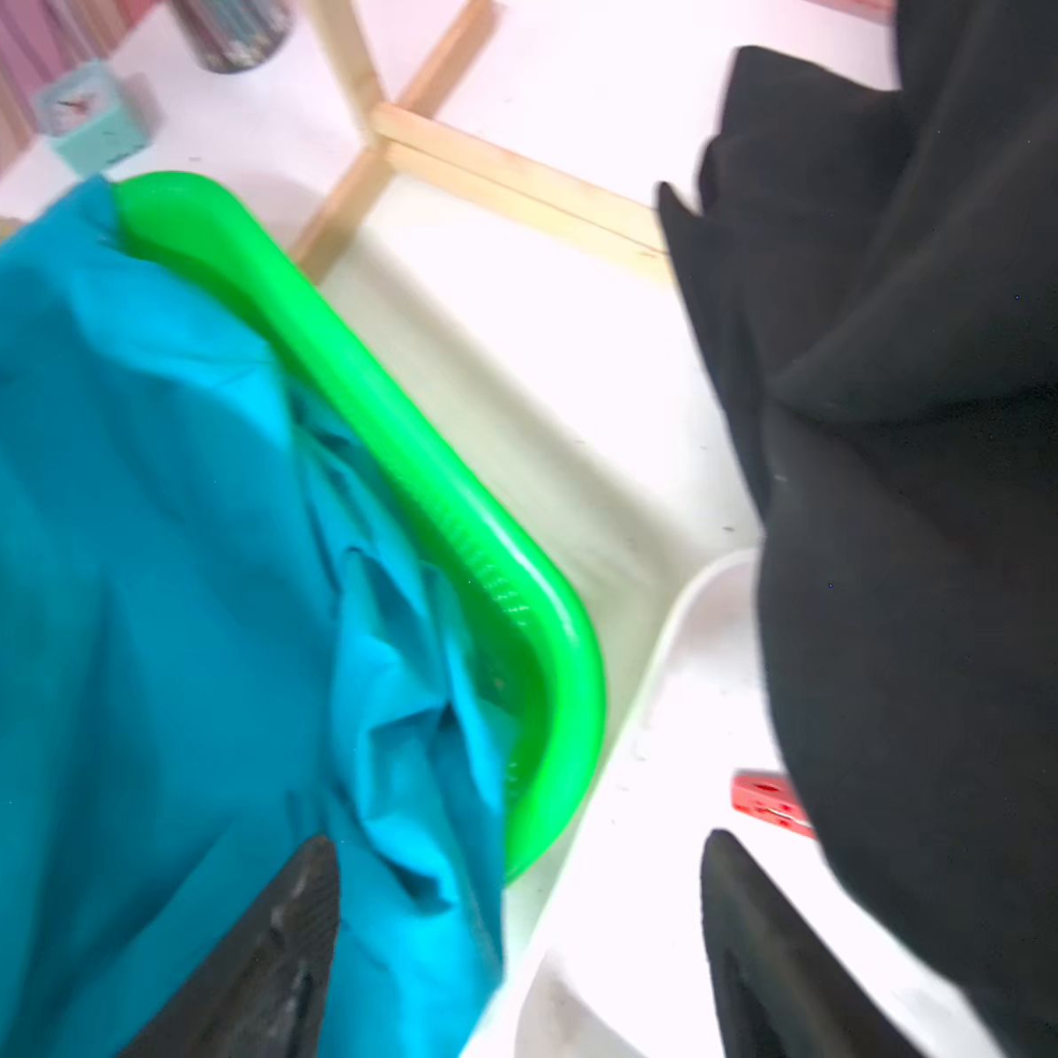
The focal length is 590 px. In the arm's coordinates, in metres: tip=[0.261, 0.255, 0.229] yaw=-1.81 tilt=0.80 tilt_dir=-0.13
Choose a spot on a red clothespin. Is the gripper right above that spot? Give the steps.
Red clothespin: pixel (766, 799)
Where the gripper would land: (575, 801)
Offset right in the picture ≈ 0.089 m
Offset up in the picture ≈ -0.003 m
Picture right, in the arm's axes = (cos(yaw), sin(yaw)) = (cos(-1.81), sin(-1.81)) = (-0.237, -0.972)
Picture up, in the arm's axes = (-sin(yaw), cos(yaw)) = (0.972, -0.237)
Move = offset right * picture right + offset up * picture up = 0.089 * (-0.237, -0.972) + (-0.003) * (0.972, -0.237) = (-0.024, -0.086) m
Target = tip + move = (0.261, 0.255) + (-0.024, -0.086) = (0.237, 0.169) m
Length of the move = sqrt((-0.024)^2 + (-0.086)^2) = 0.089 m
Lined up (within 0.02 m)? 0.089 >= 0.02, so no
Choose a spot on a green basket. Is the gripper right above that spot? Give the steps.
Green basket: pixel (190, 226)
Where the gripper would land: (575, 801)
Offset right in the picture ≈ -0.210 m
Offset up in the picture ≈ 0.272 m
Picture right, in the arm's axes = (cos(yaw), sin(yaw)) = (cos(-1.81), sin(-1.81)) = (-0.237, -0.972)
Picture up, in the arm's axes = (-sin(yaw), cos(yaw)) = (0.972, -0.237)
Move = offset right * picture right + offset up * picture up = -0.210 * (-0.237, -0.972) + 0.272 * (0.972, -0.237) = (0.314, 0.140) m
Target = tip + move = (0.261, 0.255) + (0.314, 0.140) = (0.575, 0.395) m
Length of the move = sqrt(0.314^2 + 0.140^2) = 0.344 m
Lined up (within 0.02 m)? 0.344 >= 0.02, so no
